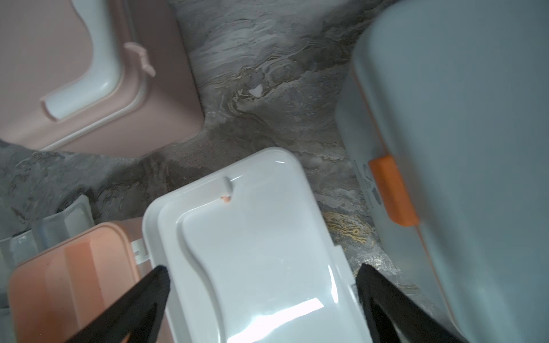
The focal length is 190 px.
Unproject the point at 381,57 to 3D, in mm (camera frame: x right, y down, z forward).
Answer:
(72, -64, 120)

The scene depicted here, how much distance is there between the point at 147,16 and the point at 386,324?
332 mm

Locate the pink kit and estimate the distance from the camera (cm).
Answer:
(89,74), 16.3 cm

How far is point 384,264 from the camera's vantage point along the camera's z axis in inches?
9.80

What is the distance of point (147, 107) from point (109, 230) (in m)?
0.12

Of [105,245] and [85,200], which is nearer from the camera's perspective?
[105,245]

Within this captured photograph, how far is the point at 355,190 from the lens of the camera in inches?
10.25

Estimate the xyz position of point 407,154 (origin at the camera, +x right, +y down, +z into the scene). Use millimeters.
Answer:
(84, -7, 114)

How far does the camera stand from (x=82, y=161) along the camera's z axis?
0.35 m

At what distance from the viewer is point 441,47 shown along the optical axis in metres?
0.11

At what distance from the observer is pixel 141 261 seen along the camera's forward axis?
0.18m

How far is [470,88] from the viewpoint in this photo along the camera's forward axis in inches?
4.29

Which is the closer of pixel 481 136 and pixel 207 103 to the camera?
pixel 481 136

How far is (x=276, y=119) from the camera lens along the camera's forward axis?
0.944 ft

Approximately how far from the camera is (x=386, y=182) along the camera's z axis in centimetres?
12.8

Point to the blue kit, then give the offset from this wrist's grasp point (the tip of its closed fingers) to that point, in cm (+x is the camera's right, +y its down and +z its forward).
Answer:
[460, 149], offset (10.9, -6.0, 1.3)

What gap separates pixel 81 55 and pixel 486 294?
1.055 ft

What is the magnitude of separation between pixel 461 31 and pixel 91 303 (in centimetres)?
37.1

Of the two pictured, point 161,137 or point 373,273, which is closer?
point 373,273
